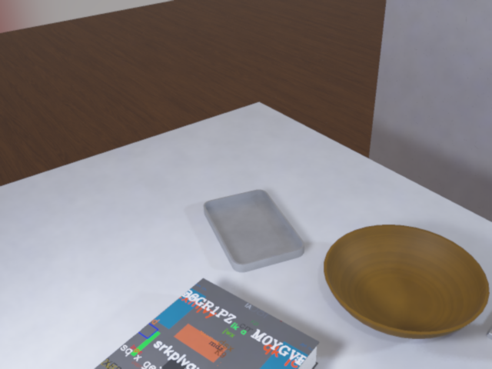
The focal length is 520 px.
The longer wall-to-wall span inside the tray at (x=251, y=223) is 0.132 m.
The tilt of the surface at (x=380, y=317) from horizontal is 2°.
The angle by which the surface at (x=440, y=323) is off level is 33°.
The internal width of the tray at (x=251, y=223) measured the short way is 0.084 m.
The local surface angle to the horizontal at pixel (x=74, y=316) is 0°.
